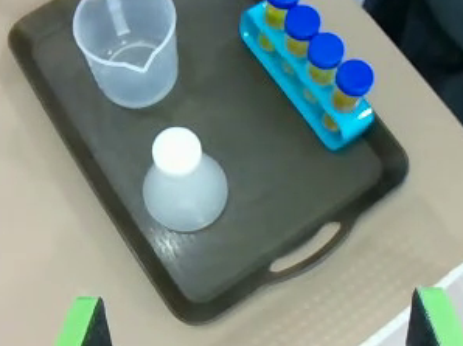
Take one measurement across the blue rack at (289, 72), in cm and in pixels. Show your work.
Actual size ~ 17.3 cm
Opposite edges: (255, 7), (357, 137)
Apparent size = sqrt((357 - 255)**2 + (137 - 7)**2) = 165 px
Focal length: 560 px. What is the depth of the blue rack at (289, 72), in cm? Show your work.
Distance from the camera = focal length * actual size / apparent size = 560 * 17.3 / 165 = 58.7 cm
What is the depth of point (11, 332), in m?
0.512
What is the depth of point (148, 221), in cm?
55.7
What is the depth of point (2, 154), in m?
0.571
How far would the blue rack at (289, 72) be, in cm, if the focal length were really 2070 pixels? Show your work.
Distance from the camera = focal length * actual size / apparent size = 2070 * 17.3 / 165 = 217.0 cm
